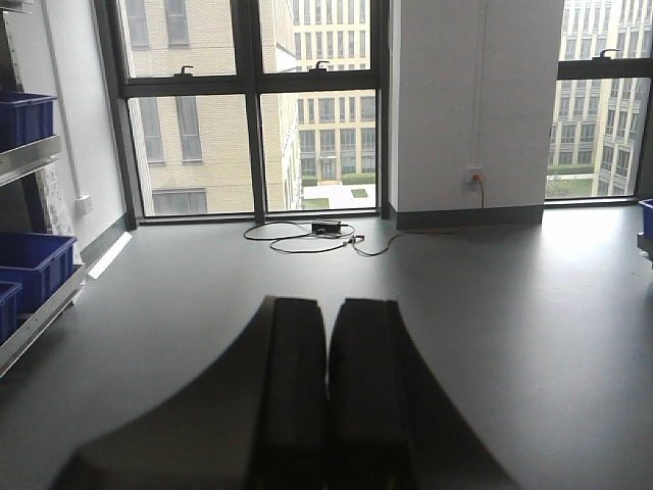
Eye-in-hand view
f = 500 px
Between point (445, 347) and point (451, 89), the lens is nearest to point (445, 347).
Point (16, 354) appears at a camera distance of 1.53 metres.
The camera's distance to the steel shelf rack near (29, 156) comes out to 1.73 metres.
In camera coordinates, point (430, 58) has a depth of 2.72 metres.
Between point (287, 193) and point (158, 291), the nearer to the camera turns out to be point (158, 291).
The photo places point (170, 314) at a depth of 2.06 metres.
